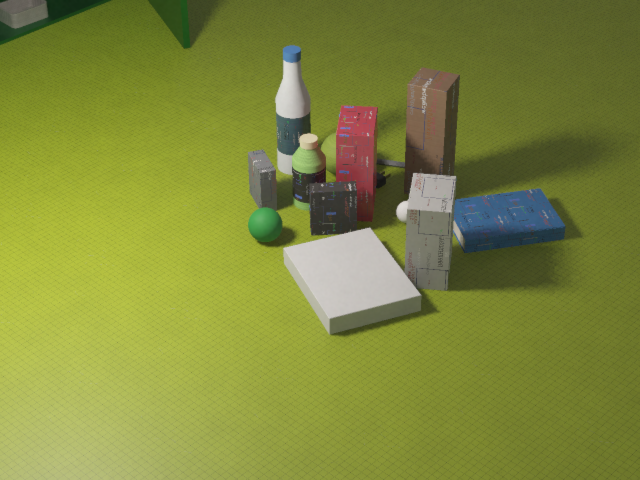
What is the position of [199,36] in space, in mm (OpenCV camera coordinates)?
(-255, -430, 2757)

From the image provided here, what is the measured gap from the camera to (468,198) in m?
2.197

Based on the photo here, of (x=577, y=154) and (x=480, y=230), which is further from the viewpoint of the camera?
(x=577, y=154)

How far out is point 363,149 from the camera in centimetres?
210.7

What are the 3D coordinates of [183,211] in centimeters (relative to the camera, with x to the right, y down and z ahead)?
(-23.2, -4.8, 221.8)

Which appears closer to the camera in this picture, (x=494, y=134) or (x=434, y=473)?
(x=434, y=473)

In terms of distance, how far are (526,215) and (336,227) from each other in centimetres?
31.4

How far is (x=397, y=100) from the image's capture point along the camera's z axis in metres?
2.526

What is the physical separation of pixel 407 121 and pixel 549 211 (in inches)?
10.97

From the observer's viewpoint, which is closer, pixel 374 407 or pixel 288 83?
pixel 374 407

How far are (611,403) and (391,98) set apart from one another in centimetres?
91.2

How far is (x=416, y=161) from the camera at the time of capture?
2.209m

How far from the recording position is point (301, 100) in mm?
2231

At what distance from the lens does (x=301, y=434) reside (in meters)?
1.774

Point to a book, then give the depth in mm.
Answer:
(506, 221), 2140 mm

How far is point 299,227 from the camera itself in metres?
2.176

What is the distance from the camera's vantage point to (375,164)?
219.2 centimetres

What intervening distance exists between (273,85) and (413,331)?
802 millimetres

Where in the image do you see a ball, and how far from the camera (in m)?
(265,224), 2.105 m
